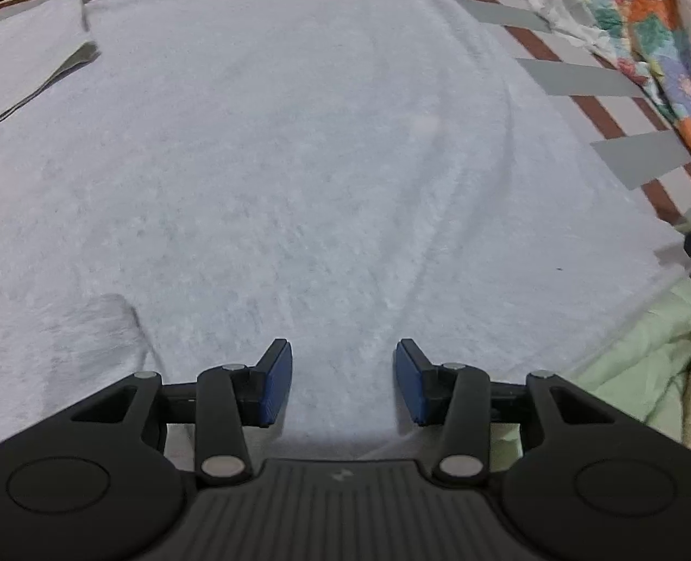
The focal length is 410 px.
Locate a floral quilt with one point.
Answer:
(689, 17)

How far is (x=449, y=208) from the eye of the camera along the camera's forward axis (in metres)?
0.247

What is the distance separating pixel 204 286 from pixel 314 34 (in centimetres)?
24.3

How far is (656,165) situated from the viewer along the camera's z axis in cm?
38.3

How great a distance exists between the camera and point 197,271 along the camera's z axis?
189 millimetres

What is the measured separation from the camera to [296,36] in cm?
29.1

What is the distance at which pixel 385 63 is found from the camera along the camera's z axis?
30.3cm

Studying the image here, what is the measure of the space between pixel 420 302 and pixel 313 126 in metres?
0.131

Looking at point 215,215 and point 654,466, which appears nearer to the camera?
point 654,466

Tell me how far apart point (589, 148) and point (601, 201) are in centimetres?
7.7

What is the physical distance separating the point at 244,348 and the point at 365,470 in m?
0.124

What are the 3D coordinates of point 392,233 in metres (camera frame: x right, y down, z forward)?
(0.026, -0.026, 0.227)

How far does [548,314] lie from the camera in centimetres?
21.8

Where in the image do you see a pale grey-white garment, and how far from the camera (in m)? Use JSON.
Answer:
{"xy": [281, 147], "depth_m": 0.233}

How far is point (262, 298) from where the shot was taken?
19.1 centimetres

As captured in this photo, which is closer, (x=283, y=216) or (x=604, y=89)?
(x=283, y=216)

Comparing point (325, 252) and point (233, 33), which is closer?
point (325, 252)

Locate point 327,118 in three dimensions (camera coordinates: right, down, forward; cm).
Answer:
(-1.2, -10.8, 25.6)

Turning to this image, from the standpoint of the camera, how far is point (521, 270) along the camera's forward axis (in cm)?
23.6
